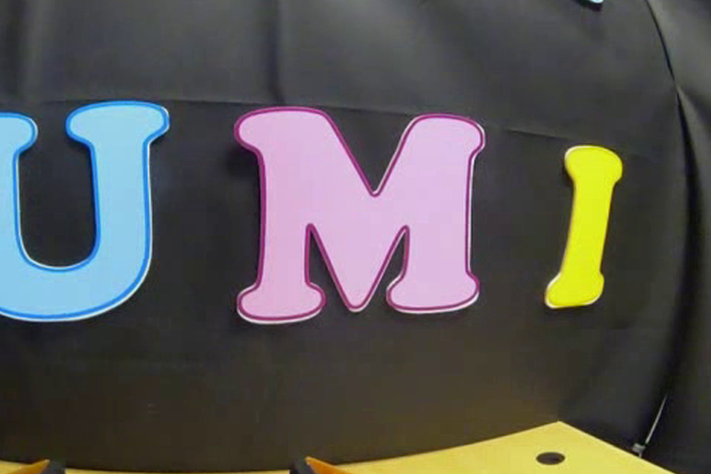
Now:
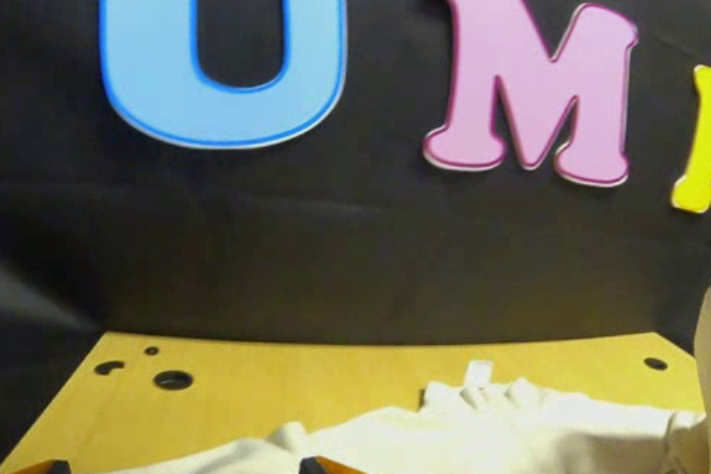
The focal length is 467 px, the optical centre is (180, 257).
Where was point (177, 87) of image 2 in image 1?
[8, 267]
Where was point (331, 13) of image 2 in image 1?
[137, 187]
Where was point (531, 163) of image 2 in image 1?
[357, 304]
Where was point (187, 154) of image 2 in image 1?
[25, 324]
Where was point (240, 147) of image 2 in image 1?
[67, 319]
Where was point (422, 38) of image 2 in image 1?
[231, 196]
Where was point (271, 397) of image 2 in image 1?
out of view
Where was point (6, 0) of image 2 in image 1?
out of view
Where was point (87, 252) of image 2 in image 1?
out of view
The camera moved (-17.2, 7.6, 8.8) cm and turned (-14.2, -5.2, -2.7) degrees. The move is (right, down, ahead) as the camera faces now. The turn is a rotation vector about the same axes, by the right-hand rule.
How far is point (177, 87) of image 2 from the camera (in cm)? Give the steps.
Same point in image 1: (8, 267)
Lens distortion: too large to triangulate
Estimated depth ~ 51.9 cm
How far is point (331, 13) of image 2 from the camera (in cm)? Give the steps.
Same point in image 1: (137, 187)
Lens distortion: too large to triangulate
Estimated depth ~ 46.1 cm
